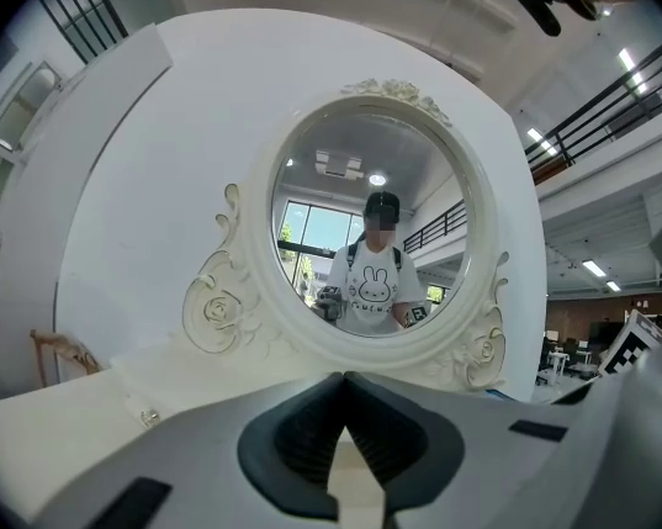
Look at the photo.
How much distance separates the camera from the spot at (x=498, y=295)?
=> around 31.2 cm
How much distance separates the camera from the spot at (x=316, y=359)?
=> around 28.0 cm
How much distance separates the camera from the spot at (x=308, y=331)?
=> around 27.7 cm
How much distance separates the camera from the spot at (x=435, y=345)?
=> around 27.9 cm
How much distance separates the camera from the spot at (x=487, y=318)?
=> around 30.1 cm
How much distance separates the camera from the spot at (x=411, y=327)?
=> around 31.2 cm
